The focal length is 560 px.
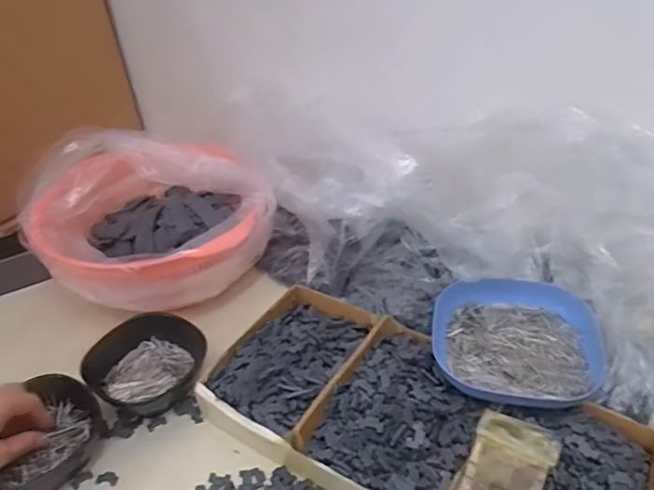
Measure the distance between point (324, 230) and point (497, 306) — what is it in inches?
8.43

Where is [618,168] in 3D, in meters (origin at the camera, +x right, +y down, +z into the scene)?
(0.265, -0.070, 0.514)

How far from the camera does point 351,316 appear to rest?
23.09 inches

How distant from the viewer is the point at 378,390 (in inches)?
19.27

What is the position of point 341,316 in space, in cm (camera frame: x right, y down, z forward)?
(1.5, 7.4, 58.8)

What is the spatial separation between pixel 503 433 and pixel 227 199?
40.3 cm

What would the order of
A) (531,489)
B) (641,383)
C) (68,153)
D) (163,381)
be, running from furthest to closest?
(68,153) > (163,381) > (641,383) > (531,489)

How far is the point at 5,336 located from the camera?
69.5cm

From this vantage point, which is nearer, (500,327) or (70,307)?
(500,327)

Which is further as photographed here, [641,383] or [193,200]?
[193,200]

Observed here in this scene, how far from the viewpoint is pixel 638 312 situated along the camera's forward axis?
531 millimetres

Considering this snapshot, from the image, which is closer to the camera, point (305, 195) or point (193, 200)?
point (305, 195)

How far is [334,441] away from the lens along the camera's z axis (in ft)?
1.517

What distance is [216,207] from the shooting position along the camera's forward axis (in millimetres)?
665

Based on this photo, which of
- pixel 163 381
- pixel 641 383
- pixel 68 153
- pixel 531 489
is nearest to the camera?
pixel 531 489

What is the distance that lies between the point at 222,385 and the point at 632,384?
0.355m

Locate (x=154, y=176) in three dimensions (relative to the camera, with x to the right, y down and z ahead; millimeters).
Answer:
(-206, -82, 672)

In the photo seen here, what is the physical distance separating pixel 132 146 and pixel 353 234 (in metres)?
0.296

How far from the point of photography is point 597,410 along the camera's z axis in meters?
0.467

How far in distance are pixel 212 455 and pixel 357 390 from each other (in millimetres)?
142

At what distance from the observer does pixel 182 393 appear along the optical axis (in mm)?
528

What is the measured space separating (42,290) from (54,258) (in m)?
0.173

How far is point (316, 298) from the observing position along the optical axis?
60.6cm
